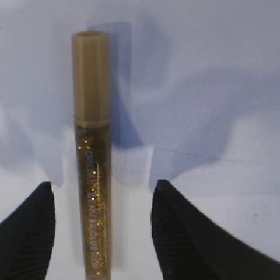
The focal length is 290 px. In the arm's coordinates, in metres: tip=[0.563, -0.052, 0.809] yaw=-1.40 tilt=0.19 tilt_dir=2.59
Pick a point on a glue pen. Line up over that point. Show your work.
Glue pen: pixel (93, 169)
Going straight down, the gripper lands at: (101, 188)
Error right in the image ≈ -0.003 m
Error up in the image ≈ 0.011 m
Image right, in the arm's axes = (cos(yaw), sin(yaw)) = (cos(-1.40), sin(-1.40)) = (0.170, -0.985)
Image up, in the arm's axes = (-sin(yaw), cos(yaw)) = (0.985, 0.170)
Move = error right × image right + error up × image up = -0.003 × (0.170, -0.985) + 0.011 × (0.985, 0.170) = (0.010, 0.005) m
Target = tip + move = (0.563, -0.052) + (0.010, 0.005) = (0.573, -0.047) m
Length of the move = √(0.010² + 0.005²) = 0.011 m
Lined up before moving (within 0.02 m)? 0.011 < 0.02, so yes
